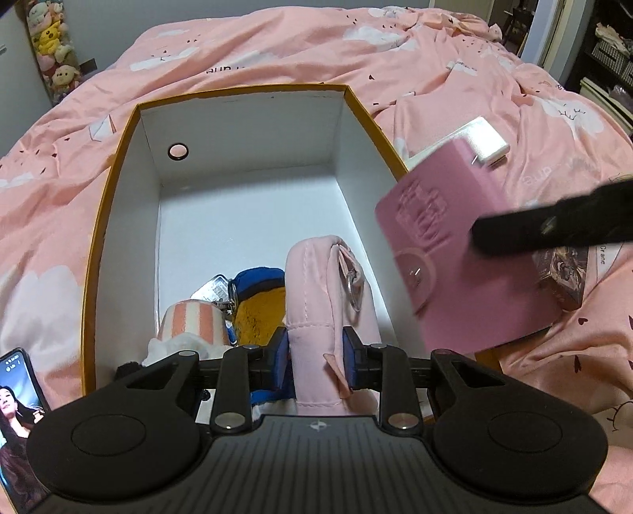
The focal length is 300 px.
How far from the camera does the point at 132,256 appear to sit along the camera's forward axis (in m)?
0.194

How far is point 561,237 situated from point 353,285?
10.6 centimetres

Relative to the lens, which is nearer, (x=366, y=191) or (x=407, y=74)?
(x=366, y=191)

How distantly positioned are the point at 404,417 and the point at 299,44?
66.5cm

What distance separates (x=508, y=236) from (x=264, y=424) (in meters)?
0.111

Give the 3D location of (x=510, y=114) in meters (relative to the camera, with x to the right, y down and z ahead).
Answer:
(0.302, -0.236, 0.345)

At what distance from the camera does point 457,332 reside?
13.4 cm

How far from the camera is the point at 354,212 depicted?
311 mm

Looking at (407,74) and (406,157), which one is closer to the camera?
(406,157)

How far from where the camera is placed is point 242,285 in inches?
8.11

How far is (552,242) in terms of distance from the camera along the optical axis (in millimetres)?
85

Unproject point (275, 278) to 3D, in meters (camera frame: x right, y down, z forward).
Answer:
(-0.031, 0.011, 0.206)

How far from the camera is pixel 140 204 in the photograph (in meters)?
0.223

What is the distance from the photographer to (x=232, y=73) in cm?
41.3

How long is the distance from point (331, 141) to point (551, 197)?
0.271m

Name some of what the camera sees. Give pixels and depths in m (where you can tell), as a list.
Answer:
- open orange box (119,166): 0.172 m
- pink fabric pouch (317,285): 0.146 m
- striped plush (194,320): 0.186 m
- phone (20,427)

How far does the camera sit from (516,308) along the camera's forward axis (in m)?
0.109
